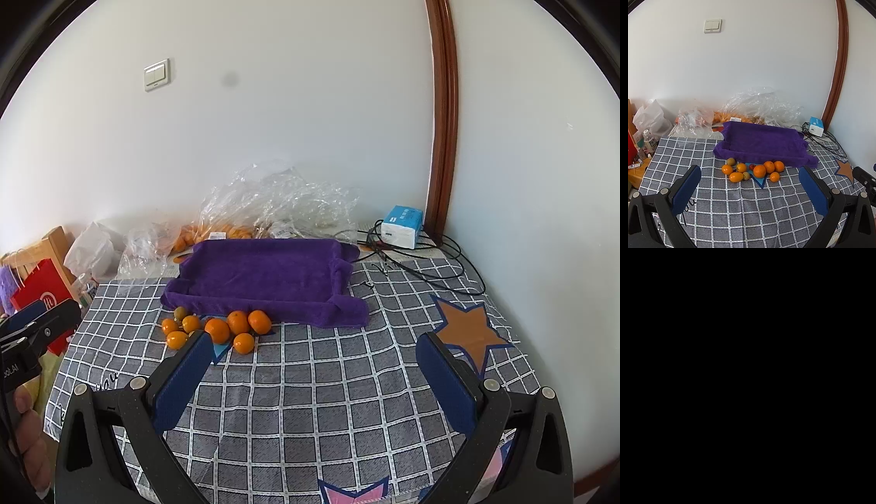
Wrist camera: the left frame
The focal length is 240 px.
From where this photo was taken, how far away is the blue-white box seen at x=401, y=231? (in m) That's 0.544 m.
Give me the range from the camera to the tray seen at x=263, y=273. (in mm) 490 mm or so.
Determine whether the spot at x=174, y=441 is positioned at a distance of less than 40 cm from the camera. Yes
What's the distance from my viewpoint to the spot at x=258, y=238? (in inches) Approximately 21.5 in.
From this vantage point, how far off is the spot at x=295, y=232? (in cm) It's roughly 57.1 cm from the lens.
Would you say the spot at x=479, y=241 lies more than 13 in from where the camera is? Yes
